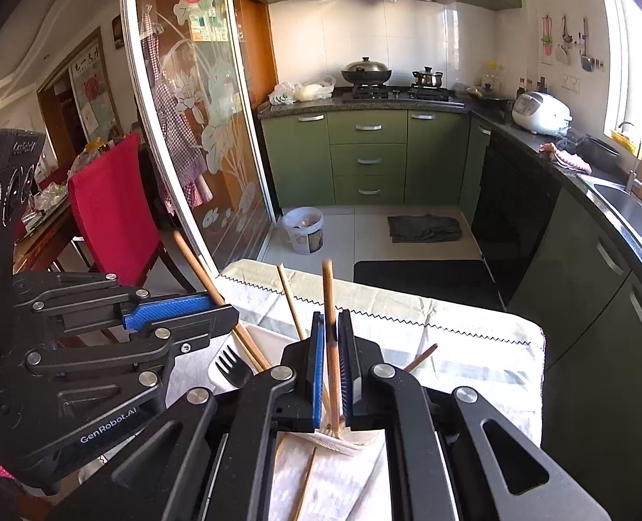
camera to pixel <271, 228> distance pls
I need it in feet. I'd say 5.8 ft.
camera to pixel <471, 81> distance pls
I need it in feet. I'd say 4.7 ft.
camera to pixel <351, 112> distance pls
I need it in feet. I'd say 4.4 ft.
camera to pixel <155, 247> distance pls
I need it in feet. I'd say 3.8 ft.
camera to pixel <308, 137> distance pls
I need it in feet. I'd say 4.9 ft.
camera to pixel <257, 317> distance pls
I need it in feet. I'd say 1.4 ft.
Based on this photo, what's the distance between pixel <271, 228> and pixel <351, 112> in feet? The distance is about 3.0 ft.
